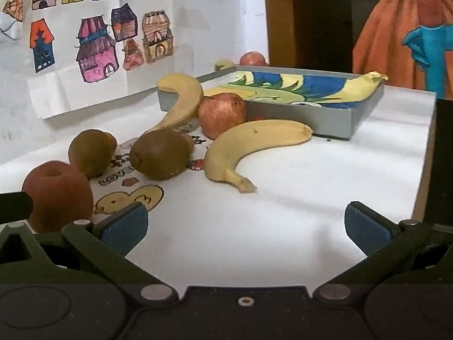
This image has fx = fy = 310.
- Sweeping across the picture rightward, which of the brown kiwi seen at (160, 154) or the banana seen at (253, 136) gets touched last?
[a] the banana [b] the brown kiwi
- a
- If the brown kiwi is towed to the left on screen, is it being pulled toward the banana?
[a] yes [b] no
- b
